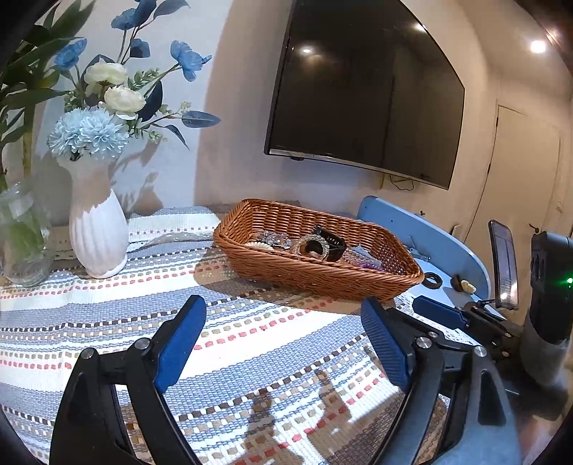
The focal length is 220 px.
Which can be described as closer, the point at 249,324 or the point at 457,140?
the point at 249,324

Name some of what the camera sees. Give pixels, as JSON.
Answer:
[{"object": "glass jar", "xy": [23, 235]}]

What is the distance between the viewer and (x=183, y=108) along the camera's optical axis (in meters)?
0.260

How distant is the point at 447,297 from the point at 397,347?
37.9 centimetres

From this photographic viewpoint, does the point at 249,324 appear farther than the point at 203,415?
Yes

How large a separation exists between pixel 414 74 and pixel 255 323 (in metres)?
0.682

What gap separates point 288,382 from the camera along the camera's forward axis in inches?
6.78

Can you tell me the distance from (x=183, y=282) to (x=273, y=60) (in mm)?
429

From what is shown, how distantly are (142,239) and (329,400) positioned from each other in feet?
1.163

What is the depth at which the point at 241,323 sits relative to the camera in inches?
9.04

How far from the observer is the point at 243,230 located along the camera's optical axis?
0.354 metres

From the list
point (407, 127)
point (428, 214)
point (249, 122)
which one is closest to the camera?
point (249, 122)

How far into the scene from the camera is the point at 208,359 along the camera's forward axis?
17.9 centimetres

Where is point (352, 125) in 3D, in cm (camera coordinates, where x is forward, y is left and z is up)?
(37.7, -13.4, 22.0)

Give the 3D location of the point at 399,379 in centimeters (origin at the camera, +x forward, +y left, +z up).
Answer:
(6.0, -4.2, -5.2)

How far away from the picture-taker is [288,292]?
0.952 ft

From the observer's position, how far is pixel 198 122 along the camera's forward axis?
0.278 meters

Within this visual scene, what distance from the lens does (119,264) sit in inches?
9.72
